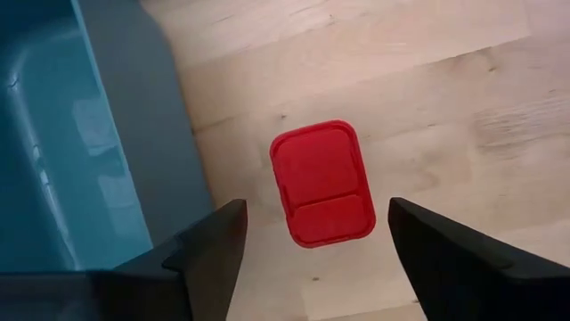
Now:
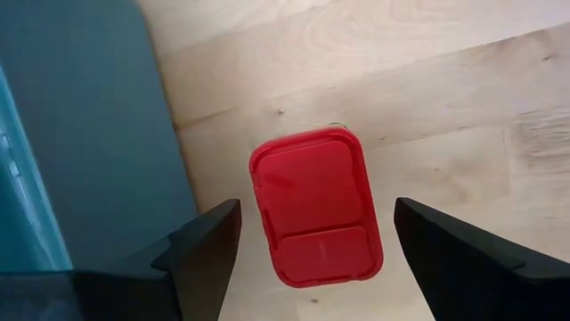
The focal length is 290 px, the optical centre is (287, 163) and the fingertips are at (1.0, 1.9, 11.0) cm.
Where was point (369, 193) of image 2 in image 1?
[363, 169]
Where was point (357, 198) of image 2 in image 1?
[355, 173]
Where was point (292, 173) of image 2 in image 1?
[304, 156]
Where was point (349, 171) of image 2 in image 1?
[348, 153]
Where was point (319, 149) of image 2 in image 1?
[324, 136]
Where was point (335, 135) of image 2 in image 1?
[337, 126]
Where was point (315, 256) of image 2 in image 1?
[322, 220]
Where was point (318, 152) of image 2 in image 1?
[324, 139]
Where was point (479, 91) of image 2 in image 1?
[442, 96]
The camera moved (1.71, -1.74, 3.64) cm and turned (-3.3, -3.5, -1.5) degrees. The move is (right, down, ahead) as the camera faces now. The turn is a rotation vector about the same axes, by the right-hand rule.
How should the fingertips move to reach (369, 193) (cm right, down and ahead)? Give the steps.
In image 1: (363, 169)
Lens distortion: small
Without the rotation = (363, 169) rotated by (3.3, 3.5, 1.5) degrees = (382, 155)
Shift in y = 155 − 193 = -38 px
Pixels from centre = 155 − 163 = -8 px
Depth = (focal length × move down − pixels from centre × move ahead) / shift = (290 × (-1.74) − (-8) × 3.64) / (-38) = (-504.6 − (-29.12)) / (-38) = -475.48 / (-38) = 12.5 cm
Right of the camera = (x − centre x) × depth / focal length = (369 − 287) × 12.5 / 290 = 3.5 cm
Down from the camera = (y − centre y) × depth / focal length = (193 − 163) × 12.5 / 290 = 1.3 cm
Offset = (right, down, depth) − fingertips = (3.5, 1.3, 12.5) − (1.0, 1.9, 11.0) = (2.5, -0.6, 1.5) cm
Between the fingers? no
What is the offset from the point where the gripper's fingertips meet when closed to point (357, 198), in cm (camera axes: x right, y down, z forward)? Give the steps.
In image 1: (355, 173)
Lens distortion: small
Without the rotation = (355, 173) rotated by (3.3, 3.5, 1.5) degrees = (374, 158)
Shift in y = 158 − 198 = -40 px
Pixels from centre = 158 − 163 = -5 px
Depth = (focal length × move down − pixels from centre × move ahead) / shift = (290 × (-1.74) − (-5) × 3.64) / (-40) = (-504.6 − (-18.2)) / (-40) = -486.4 / (-40) = 12.2 cm
Right of the camera = (x − centre x) × depth / focal length = (357 − 287) × 12.2 / 290 = 2.9 cm
Down from the camera = (y − centre y) × depth / focal length = (198 − 163) × 12.2 / 290 = 1.5 cm
Offset = (right, down, depth) − fingertips = (2.9, 1.5, 12.2) − (1.0, 1.9, 11.0) = (1.9, -0.4, 1.2) cm
Between the fingers? maybe
